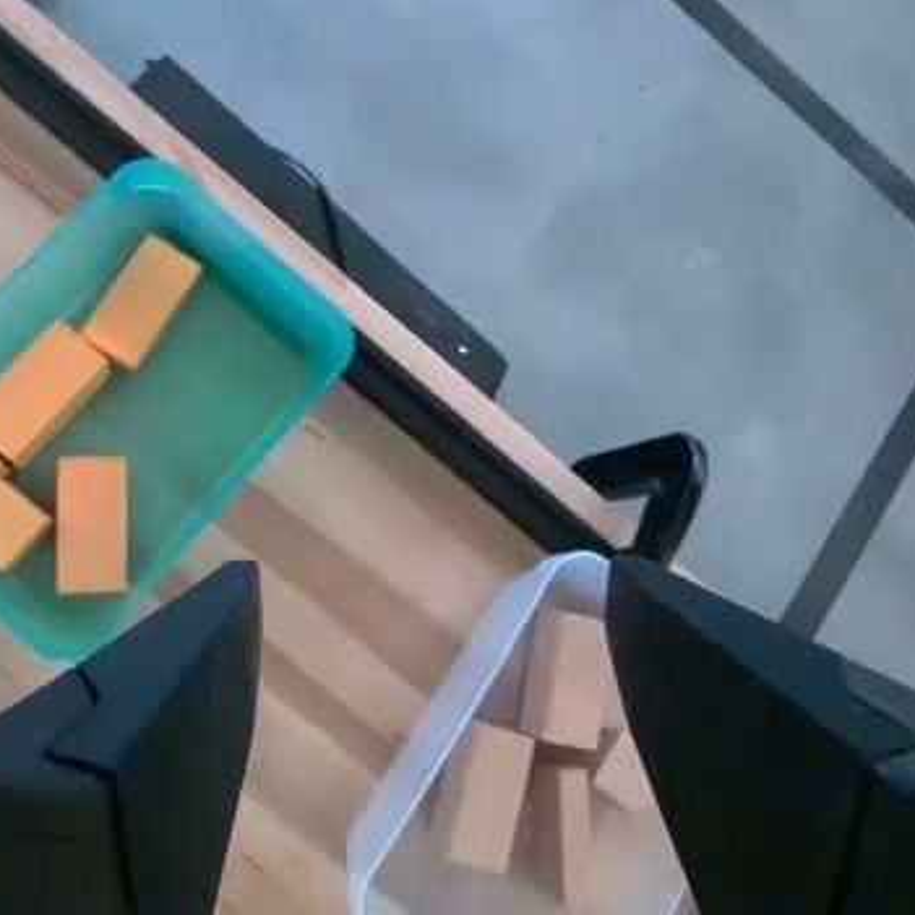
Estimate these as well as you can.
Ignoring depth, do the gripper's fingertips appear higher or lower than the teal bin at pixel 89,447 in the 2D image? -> In the 2D image, the gripper's fingertips appear lower than the teal bin at pixel 89,447.
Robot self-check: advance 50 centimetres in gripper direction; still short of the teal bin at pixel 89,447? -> no
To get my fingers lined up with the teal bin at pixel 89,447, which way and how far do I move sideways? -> Estimate: 14.1 centimetres left.
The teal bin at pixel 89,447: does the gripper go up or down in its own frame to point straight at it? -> It's down.
